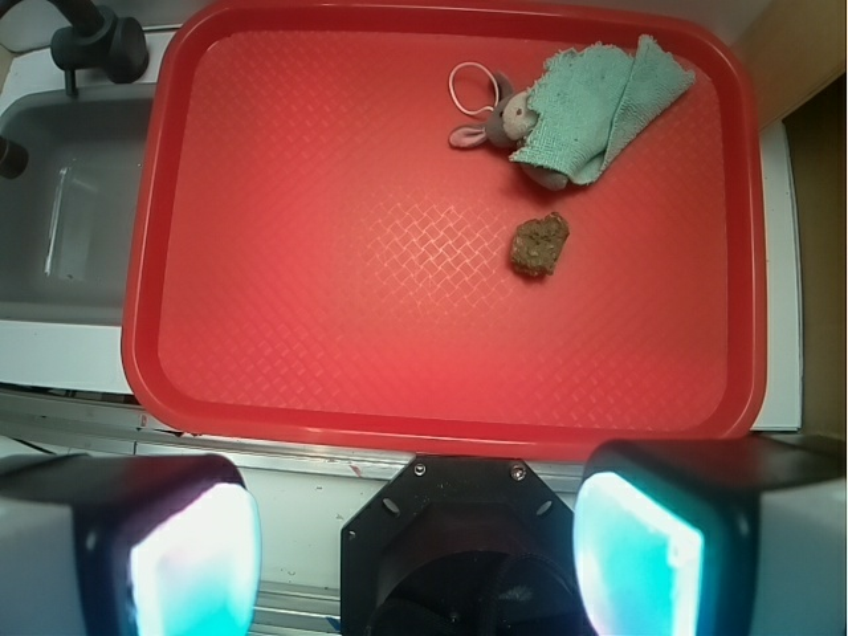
<question>Teleop here, how wide is the rock so I can set the jaws?
A. 3 centimeters
B. 5 centimeters</question>
<answer>A</answer>
<question>Give me the range from the camera to the rock.
A. 76 centimeters
B. 45 centimeters
C. 26 centimeters
D. 130 centimeters</question>
<answer>C</answer>
<question>the depth at the cloth?
A. 26 centimeters
B. 17 centimeters
C. 41 centimeters</question>
<answer>A</answer>
<question>Based on this photo, what's the distance between the rock @ x=539, y=245 and the cloth @ x=596, y=106?
A. 9 centimeters
B. 19 centimeters</question>
<answer>A</answer>
